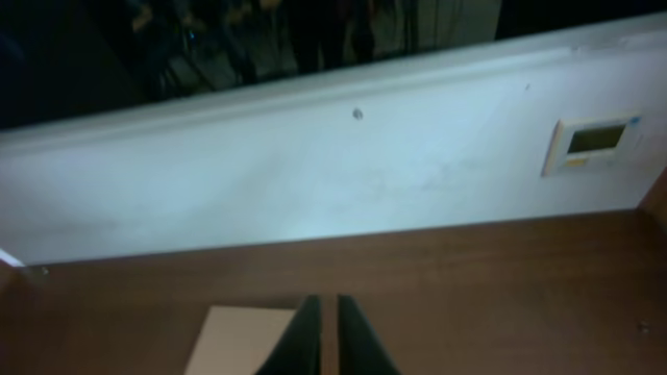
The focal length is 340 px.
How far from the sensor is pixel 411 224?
0.79m

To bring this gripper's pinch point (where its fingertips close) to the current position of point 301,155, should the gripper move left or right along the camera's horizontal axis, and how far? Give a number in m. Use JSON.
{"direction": "left", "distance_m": 0.055}

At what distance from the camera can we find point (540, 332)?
0.59 meters

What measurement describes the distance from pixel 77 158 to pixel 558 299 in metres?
0.98

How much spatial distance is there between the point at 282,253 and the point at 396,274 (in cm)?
27.8

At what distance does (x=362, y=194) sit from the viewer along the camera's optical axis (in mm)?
724

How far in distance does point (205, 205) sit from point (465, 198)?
0.58 metres

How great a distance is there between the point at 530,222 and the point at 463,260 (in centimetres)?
18.8

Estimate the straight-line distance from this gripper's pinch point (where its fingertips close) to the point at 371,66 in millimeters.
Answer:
539

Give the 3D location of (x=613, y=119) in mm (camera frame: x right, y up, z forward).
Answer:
(476, 113, 563)

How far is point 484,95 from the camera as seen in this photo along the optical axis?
1.800 feet

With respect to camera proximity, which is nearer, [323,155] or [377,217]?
[323,155]

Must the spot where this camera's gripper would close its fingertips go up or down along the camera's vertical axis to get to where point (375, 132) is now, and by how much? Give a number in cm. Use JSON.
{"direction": "up", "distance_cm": 13.1}

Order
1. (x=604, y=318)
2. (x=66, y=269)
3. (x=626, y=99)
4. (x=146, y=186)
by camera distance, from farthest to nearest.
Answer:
(x=66, y=269) → (x=146, y=186) → (x=604, y=318) → (x=626, y=99)

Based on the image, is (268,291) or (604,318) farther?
(268,291)

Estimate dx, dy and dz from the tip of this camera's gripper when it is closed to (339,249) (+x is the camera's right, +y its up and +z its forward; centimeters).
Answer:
(2.1, -11.5, 70.7)

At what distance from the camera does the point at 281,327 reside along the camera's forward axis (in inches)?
22.84

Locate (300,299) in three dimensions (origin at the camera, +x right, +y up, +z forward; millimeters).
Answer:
(-64, -244, 727)

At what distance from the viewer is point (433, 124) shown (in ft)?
1.94

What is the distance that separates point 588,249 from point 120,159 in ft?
3.18

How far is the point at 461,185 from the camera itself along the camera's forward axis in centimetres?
69.5

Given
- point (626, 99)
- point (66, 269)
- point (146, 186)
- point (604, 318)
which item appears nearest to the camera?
point (626, 99)

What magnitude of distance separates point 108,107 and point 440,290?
0.75 metres

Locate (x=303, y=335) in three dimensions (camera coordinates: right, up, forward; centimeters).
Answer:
(-0.5, -3.0, 6.8)

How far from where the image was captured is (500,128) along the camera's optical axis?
1.948 ft

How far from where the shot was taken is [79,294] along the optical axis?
0.86 m
